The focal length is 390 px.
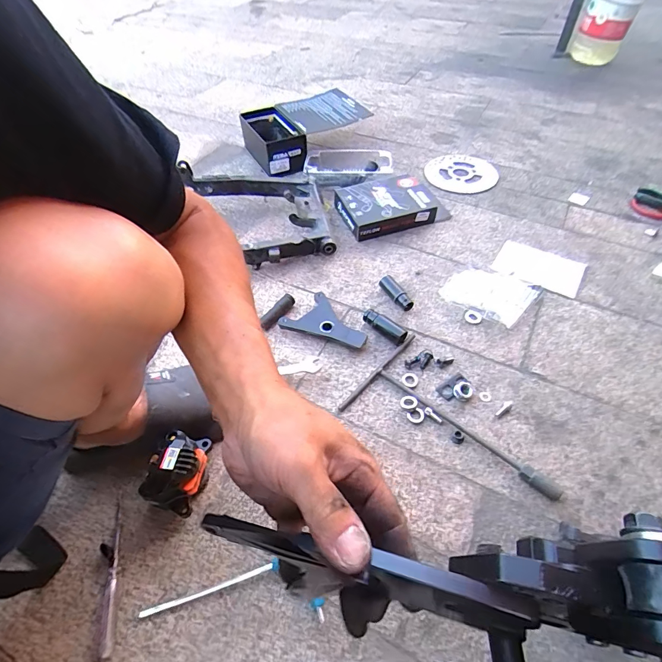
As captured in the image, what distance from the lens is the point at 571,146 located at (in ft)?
3.296

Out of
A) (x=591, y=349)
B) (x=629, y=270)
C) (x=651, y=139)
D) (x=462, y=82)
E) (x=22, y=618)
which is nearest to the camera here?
(x=22, y=618)

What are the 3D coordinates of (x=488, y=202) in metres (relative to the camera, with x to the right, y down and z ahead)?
(0.348, -0.283, 0.856)

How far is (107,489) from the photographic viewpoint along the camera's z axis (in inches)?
19.88

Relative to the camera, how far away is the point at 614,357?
0.608 m

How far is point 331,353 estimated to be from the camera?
2.066 ft

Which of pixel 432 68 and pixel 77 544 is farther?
pixel 432 68

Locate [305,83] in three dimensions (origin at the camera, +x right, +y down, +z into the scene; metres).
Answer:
(-0.081, -0.795, 1.246)

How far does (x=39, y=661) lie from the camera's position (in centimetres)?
39.9

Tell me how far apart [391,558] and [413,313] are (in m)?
0.512

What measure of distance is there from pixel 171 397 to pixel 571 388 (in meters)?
0.574

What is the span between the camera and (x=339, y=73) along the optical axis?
132.9 cm

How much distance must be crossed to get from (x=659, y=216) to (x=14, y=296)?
107.3cm

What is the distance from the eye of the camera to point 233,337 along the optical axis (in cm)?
26.4

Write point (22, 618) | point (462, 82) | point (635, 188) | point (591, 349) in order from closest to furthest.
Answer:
point (22, 618) → point (591, 349) → point (635, 188) → point (462, 82)

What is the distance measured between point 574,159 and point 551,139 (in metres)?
0.097

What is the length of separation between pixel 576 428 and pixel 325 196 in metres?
0.653

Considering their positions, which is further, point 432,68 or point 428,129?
point 432,68

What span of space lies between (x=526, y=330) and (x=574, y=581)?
53.7cm

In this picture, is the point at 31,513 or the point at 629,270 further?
the point at 629,270

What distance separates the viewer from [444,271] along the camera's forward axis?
2.416 feet

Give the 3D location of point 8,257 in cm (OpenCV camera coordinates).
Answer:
(-15.0, -3.4, 18.0)

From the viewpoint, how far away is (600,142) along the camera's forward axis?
101.0 centimetres
